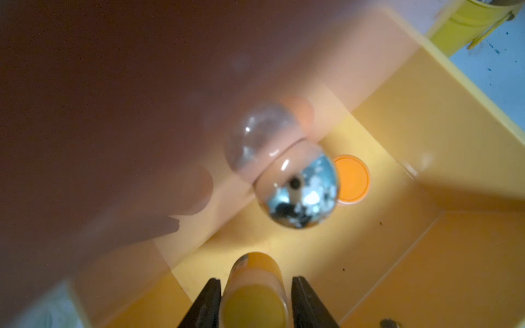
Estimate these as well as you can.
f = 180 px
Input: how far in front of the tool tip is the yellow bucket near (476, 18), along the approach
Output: Roughly 15.5 cm ahead of the tips.
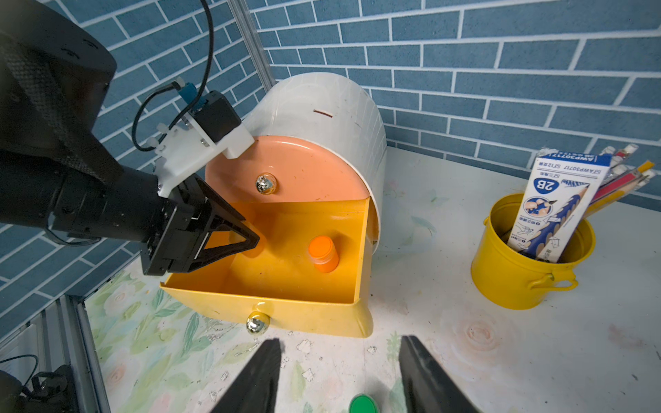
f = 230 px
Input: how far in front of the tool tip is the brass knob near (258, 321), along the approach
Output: Roughly 10.1 cm ahead of the tips.
